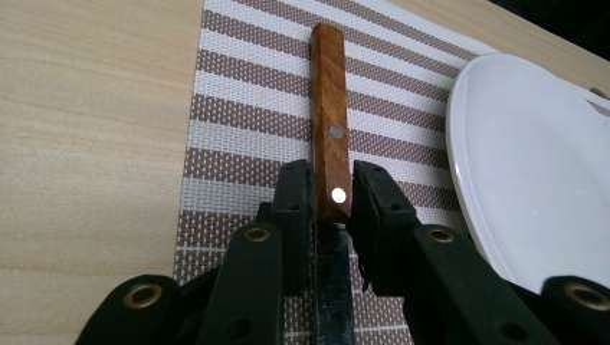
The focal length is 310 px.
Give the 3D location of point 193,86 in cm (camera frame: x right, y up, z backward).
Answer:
(-4.2, 3.3, -11.8)

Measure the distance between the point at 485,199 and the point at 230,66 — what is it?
0.450 feet

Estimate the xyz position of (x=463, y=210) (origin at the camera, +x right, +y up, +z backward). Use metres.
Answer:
(0.066, -0.016, -0.130)

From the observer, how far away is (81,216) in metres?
0.087

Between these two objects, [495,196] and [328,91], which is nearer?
[328,91]

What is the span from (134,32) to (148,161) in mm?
54

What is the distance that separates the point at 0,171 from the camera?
84mm

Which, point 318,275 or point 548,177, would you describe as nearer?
point 318,275

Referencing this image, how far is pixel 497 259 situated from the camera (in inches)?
4.96

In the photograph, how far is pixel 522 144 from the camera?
193 millimetres

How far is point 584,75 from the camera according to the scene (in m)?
0.306

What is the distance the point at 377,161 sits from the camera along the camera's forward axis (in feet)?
0.468

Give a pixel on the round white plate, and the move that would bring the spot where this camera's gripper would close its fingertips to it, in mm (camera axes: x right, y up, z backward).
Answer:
[531, 166], offset (128, 12, -74)

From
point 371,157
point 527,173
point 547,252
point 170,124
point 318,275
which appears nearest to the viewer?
point 318,275

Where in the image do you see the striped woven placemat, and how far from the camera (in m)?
(238, 122), 0.120 m

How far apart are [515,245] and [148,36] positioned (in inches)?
7.47

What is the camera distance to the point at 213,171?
10.8cm

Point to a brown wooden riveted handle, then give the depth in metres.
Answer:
(328, 125), 0.108 metres

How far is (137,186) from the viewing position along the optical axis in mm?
96

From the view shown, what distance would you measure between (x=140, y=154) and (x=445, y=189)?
0.442 ft
